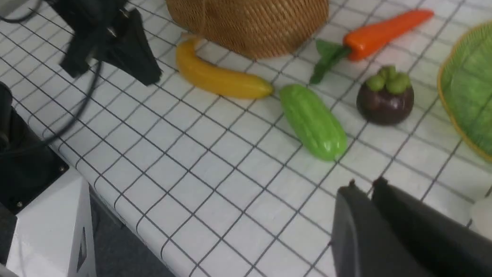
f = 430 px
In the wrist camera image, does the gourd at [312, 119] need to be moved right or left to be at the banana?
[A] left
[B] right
A
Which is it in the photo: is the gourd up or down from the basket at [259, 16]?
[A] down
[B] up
A
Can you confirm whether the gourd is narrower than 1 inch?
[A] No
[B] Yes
A
